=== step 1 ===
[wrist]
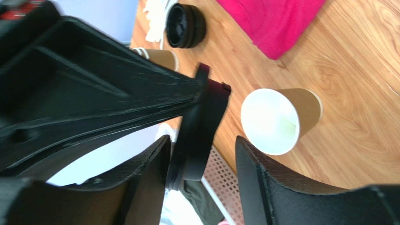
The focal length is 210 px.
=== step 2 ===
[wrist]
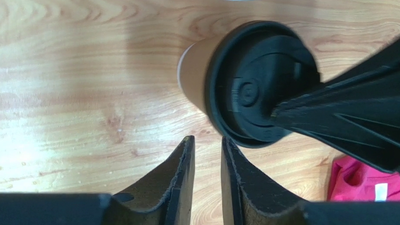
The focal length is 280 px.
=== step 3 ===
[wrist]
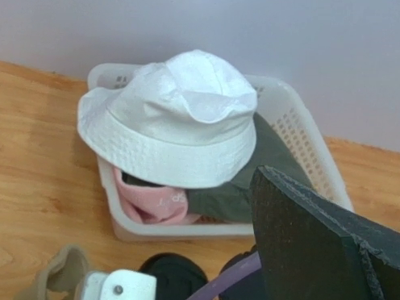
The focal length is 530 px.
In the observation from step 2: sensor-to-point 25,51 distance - 21.0 cm.
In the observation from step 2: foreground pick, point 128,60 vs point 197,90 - Point 197,90.
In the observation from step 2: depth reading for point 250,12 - 28.2 cm.
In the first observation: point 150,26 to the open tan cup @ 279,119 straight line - 52.1 cm.
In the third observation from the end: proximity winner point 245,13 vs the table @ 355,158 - The table @ 355,158.
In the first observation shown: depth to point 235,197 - 42.1 cm.
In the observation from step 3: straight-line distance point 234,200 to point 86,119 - 20.5 cm.
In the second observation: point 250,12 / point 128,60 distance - 13.0 cm.
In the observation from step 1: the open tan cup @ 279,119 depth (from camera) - 31.9 cm.
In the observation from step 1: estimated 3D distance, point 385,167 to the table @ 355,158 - 3.2 cm.
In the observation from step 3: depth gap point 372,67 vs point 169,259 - 27.5 cm.
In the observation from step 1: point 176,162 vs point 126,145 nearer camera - Point 176,162.
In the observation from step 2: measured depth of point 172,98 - 26.8 cm.
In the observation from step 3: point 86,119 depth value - 63.2 cm.
